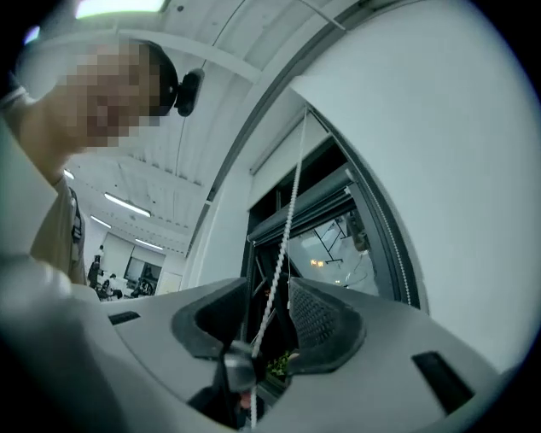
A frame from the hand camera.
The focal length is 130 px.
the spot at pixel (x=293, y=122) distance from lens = 80 centimetres
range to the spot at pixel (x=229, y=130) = 103 centimetres
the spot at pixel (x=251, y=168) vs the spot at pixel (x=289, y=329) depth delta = 50 centimetres
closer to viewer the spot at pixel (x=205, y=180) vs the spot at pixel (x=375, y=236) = the spot at pixel (x=375, y=236)
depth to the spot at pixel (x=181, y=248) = 463 centimetres
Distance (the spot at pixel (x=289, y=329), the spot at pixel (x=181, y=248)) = 549 centimetres
